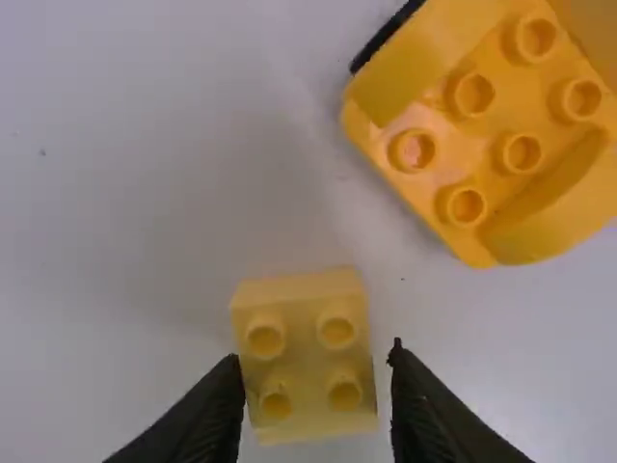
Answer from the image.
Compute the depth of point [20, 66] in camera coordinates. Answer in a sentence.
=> The depth is 3.6 inches.
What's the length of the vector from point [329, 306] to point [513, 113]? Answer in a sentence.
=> That's roughly 2.2 inches.
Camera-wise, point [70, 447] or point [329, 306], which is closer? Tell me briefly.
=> Going with point [329, 306].
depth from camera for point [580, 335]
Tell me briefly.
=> 4.5 inches or so.
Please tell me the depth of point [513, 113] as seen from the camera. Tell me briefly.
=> About 3.1 inches.
